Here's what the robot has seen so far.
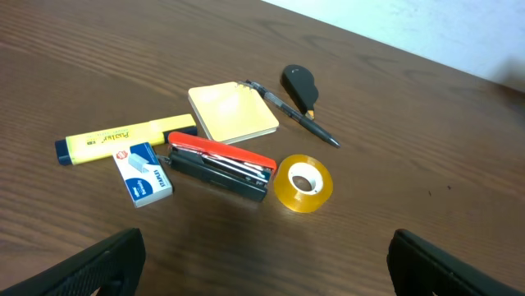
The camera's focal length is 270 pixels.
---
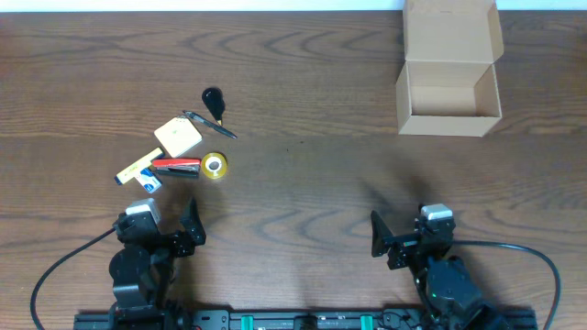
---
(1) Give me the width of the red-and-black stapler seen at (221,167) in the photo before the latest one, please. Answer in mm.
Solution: 38
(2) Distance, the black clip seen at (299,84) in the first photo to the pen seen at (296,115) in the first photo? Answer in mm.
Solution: 53
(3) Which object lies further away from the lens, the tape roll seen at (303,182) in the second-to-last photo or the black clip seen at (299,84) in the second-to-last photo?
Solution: black clip
